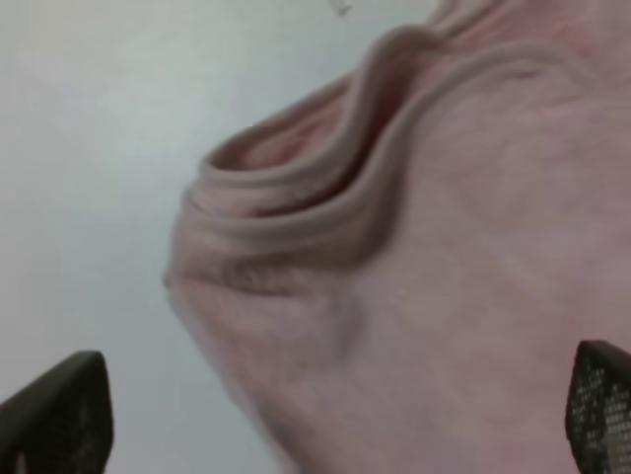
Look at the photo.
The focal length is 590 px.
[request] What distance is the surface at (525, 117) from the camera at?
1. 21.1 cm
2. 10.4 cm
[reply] 1
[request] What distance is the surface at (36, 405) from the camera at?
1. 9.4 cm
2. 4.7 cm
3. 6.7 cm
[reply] 1
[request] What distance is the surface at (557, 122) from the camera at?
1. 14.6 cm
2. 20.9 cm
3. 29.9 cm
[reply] 2
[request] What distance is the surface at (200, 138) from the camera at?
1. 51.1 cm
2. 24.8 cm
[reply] 2
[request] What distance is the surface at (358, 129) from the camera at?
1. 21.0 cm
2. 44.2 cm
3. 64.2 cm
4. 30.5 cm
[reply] 1
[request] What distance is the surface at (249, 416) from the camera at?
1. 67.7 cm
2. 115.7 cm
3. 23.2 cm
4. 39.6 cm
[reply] 3
